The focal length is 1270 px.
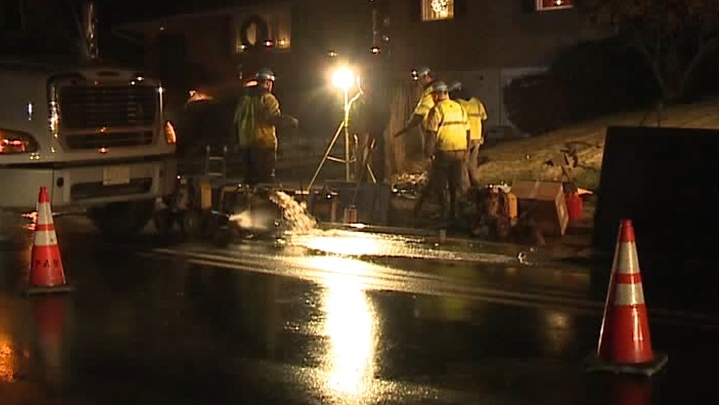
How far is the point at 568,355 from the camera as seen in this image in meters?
8.22

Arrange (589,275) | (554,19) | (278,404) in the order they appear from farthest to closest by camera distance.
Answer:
(554,19), (589,275), (278,404)

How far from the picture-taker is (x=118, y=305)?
9.89 m

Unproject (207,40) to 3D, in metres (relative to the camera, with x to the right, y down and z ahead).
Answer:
(-4.72, -5.03, 39.10)

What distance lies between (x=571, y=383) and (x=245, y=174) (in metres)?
9.36

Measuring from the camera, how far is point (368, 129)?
17.3 meters

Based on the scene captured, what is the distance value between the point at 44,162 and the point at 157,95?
1593 mm

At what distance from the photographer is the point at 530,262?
490 inches

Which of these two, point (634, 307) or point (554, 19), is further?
point (554, 19)

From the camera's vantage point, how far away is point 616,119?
24164 mm

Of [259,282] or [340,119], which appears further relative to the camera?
[340,119]

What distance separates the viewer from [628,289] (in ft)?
25.7

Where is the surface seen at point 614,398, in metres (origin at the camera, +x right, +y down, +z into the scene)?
(1.42, 1.09, 7.19)

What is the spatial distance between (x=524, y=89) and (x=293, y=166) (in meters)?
7.49

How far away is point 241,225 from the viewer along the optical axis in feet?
46.4

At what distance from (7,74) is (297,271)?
325 centimetres

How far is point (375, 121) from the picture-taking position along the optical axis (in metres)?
17.9

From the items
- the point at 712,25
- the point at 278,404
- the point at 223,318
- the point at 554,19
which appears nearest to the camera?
the point at 278,404

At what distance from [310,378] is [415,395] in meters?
0.72

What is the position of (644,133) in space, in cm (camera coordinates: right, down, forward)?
(281, -68, 1267)

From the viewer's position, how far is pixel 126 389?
733 cm

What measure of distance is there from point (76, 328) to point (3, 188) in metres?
2.96

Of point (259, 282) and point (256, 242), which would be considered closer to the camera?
point (259, 282)
